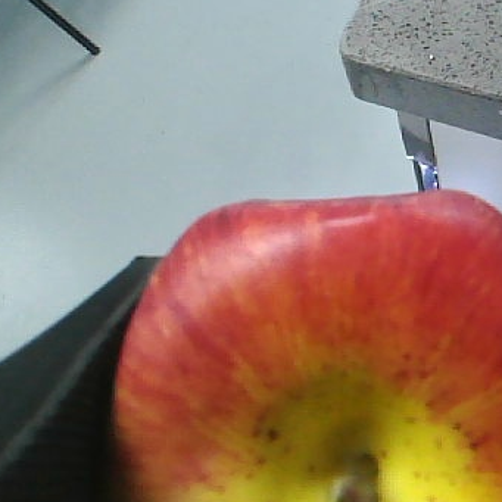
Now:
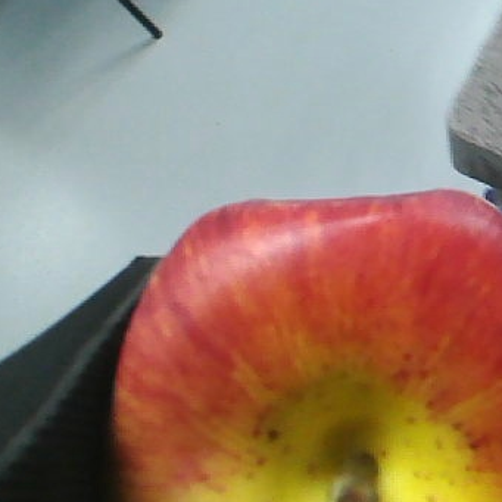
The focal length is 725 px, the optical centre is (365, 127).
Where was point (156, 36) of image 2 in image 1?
[94, 52]
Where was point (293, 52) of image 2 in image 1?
[234, 55]
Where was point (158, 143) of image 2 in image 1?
[105, 157]
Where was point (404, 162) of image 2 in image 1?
[351, 151]
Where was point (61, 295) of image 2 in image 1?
[18, 317]
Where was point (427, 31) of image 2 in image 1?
hidden
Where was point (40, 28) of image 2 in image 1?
out of view
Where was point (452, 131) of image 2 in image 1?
[344, 56]
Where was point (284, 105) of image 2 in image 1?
[229, 108]
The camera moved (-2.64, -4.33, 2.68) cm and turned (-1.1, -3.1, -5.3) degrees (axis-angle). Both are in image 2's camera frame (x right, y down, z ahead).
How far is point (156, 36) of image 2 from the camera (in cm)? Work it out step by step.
Same point in image 1: (94, 52)
Lens distortion: small
Corrected for the turn = (94, 52) rotated by (1.1, 3.1, 5.3) degrees = (146, 17)
Shift in y = 17 − 36 = -19 px
Pixels from centre = 17 − 127 = -110 px
Depth = (focal length × move down − pixels from centre × move ahead) / shift = (725 × (-4.33) − (-110) × 2.68) / (-19) = (-3139.25 − (-294.8)) / (-19) = -2844.45 / (-19) = 149.7 cm
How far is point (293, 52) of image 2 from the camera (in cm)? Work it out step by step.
Same point in image 1: (234, 55)
Lens distortion: small
Corrected for the turn = (234, 55) rotated by (1.1, 3.1, 5.3) degrees = (282, 32)
Shift in y = 32 − 52 = -20 px
Pixels from centre = 32 − 127 = -95 px
Depth = (focal length × move down − pixels from centre × move ahead) / shift = (725 × (-4.33) − (-95) × 2.68) / (-20) = (-3139.25 − (-254.6)) / (-20) = -2884.65 / (-20) = 144.2 cm
